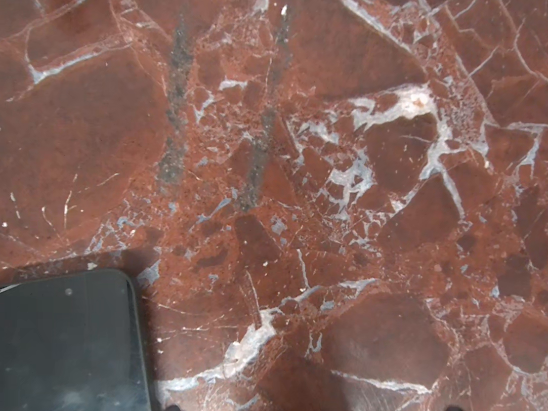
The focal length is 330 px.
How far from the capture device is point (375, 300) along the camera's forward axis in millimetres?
175

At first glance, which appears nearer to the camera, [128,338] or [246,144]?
[128,338]

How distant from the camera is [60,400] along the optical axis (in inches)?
6.15

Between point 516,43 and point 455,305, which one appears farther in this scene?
point 516,43

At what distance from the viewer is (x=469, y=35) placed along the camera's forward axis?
0.20 meters

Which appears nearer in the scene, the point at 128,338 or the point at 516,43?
the point at 128,338

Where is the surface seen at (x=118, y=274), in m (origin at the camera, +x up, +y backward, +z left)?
(-0.031, -0.161, 0.071)

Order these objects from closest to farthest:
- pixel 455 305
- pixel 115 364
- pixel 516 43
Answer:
pixel 115 364, pixel 455 305, pixel 516 43

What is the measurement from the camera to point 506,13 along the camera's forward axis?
0.655 feet

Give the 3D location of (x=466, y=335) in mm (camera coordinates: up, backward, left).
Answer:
(-70, -176, -111)

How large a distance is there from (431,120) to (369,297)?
0.335 feet

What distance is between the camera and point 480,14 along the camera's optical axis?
198mm

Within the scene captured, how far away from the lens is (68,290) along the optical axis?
0.527 ft

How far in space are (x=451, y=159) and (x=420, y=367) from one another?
112 mm

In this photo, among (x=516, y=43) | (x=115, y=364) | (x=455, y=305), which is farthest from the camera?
(x=516, y=43)

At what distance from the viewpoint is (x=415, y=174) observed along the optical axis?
0.18 meters

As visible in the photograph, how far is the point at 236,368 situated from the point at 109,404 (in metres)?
0.06

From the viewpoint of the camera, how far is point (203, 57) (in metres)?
0.19

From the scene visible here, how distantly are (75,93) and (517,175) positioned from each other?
0.25 metres

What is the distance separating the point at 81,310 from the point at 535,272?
245mm

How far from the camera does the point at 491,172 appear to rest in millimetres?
188

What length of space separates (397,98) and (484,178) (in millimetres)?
69

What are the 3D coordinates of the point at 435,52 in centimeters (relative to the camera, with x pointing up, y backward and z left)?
(8.4, -19.4, -9.6)
